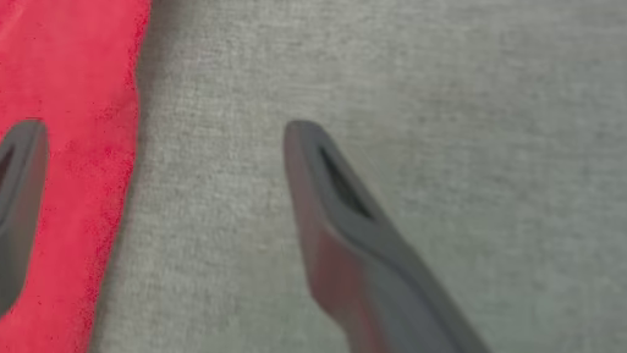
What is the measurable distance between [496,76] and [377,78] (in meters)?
0.032

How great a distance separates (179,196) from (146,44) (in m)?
0.048

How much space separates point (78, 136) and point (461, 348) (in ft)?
0.404

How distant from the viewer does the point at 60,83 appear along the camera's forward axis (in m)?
0.165

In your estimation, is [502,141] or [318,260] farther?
[502,141]

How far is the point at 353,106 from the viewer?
0.563 ft

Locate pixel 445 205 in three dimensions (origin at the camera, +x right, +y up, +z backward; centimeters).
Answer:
(3.2, -0.7, -16.7)

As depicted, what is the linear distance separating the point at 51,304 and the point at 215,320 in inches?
1.74

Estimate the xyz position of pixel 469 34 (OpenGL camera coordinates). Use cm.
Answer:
(4.3, 4.0, -18.0)

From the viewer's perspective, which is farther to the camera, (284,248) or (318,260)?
(284,248)

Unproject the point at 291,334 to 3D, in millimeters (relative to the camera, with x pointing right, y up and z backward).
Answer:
(-6, -39, -157)

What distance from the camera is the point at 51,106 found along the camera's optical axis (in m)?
0.163

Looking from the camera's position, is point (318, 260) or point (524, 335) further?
point (524, 335)

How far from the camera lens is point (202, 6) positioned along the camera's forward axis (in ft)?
0.578

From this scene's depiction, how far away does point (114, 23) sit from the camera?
0.167m

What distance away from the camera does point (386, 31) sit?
17.8 cm

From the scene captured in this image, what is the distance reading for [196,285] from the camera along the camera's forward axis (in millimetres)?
157

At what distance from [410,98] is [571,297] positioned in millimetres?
61

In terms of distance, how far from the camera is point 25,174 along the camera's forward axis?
3.34 inches

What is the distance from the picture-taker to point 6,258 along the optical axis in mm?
77
